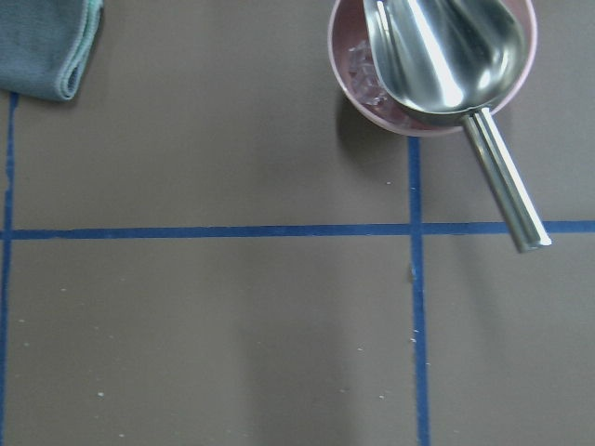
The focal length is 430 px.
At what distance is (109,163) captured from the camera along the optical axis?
1.382 ft

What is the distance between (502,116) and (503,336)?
18.7 centimetres

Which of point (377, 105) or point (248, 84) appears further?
point (248, 84)

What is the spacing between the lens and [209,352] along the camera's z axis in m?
0.393

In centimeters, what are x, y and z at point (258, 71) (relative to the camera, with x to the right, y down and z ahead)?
(-3.8, -14.2, 40.6)

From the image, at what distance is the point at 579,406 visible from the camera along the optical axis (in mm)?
345

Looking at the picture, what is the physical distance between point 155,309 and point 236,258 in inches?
3.60

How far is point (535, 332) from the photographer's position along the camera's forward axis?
35.4 centimetres

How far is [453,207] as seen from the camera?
37.1 cm

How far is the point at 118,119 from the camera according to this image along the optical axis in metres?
0.423

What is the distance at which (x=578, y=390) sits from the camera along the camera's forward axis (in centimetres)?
34.6

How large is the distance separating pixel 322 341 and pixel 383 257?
0.091 m

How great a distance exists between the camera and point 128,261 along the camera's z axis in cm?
41.1

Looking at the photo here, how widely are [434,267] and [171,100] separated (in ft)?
0.952

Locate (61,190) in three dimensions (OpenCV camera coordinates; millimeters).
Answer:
(-235, -30, 426)

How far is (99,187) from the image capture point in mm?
421

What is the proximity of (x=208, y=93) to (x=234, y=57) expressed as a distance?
0.139 ft

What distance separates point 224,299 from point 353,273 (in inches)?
4.74

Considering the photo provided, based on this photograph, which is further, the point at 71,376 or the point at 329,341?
the point at 71,376

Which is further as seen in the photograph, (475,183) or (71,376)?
(71,376)

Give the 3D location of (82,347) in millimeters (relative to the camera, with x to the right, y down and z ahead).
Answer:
(-207, 121, 411)
